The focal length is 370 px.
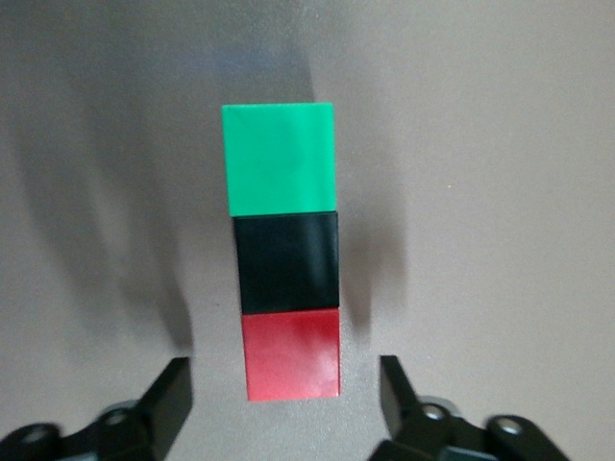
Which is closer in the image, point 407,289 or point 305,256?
point 305,256

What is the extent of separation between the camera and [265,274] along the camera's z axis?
0.120m

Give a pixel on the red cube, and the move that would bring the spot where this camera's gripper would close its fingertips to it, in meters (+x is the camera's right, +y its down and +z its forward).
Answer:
(291, 353), offset (0.005, -0.018, -0.036)

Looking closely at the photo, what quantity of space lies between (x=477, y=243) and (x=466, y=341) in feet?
0.162

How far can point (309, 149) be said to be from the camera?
0.369 feet

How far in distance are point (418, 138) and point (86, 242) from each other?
0.145 meters

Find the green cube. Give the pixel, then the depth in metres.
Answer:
(279, 159), 0.112 metres

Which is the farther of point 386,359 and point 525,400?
point 525,400

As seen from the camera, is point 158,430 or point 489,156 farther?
point 489,156

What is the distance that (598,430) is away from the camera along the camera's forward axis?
0.654 feet

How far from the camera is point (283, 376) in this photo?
0.424ft

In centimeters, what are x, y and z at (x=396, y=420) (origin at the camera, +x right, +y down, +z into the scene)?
(2.8, 6.2, 12.1)

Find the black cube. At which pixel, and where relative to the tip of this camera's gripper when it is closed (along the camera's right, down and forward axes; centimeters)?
(288, 262), offset (0.4, -5.0, -4.4)

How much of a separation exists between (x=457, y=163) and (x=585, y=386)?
0.140m

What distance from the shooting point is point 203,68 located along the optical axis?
0.141m

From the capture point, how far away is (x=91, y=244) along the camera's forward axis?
0.152 m

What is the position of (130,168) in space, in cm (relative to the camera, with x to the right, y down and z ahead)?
(-7.1, -2.5, 14.7)

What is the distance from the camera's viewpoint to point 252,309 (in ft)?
0.402

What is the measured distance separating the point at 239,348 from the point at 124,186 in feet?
0.278

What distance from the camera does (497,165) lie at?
16.3 centimetres
